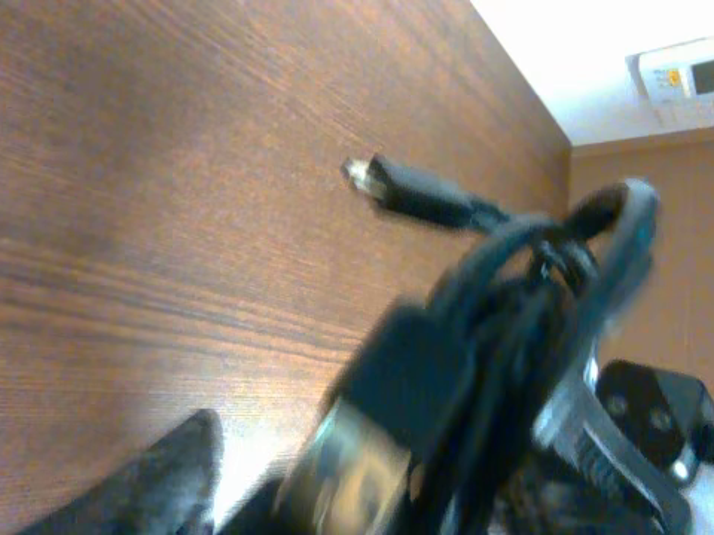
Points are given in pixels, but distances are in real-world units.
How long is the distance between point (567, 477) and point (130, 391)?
241 mm

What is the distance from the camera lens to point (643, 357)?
0.737 metres

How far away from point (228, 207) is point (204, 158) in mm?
32

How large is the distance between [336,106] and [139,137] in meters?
0.167

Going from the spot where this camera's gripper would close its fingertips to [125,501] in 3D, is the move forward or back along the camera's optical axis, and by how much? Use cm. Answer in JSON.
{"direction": "back", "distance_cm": 3.5}

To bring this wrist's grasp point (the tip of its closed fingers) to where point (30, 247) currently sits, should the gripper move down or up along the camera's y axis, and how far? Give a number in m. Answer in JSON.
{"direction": "up", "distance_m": 0.043}

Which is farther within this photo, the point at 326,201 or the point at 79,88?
the point at 326,201

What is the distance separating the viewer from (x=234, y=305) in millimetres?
304

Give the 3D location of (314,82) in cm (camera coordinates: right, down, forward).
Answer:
(-3.2, -13.7, 35.9)

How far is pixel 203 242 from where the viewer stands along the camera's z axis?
0.287m

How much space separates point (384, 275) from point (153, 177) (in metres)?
0.218

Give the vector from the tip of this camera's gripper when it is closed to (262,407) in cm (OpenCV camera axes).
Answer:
(-6.3, 6.0, 22.6)

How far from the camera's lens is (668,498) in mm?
154

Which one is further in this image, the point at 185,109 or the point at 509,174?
the point at 509,174

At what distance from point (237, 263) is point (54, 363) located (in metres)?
0.114

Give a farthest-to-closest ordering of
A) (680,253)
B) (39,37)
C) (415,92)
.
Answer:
(680,253) → (415,92) → (39,37)

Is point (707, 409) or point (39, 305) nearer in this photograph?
point (707, 409)

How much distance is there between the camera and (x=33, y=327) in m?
0.220

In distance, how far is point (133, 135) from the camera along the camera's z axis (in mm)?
255

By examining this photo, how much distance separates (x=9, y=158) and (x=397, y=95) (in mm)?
316

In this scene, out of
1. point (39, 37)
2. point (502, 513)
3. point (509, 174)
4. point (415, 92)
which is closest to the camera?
point (502, 513)

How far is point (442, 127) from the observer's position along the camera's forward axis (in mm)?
504

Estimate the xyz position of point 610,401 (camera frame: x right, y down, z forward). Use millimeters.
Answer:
(115, 61, 216)

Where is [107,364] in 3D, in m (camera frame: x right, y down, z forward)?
(-0.126, 0.049, 0.245)

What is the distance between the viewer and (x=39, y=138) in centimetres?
22.1

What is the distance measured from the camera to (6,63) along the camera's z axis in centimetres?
21.2

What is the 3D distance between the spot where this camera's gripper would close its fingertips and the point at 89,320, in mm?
195
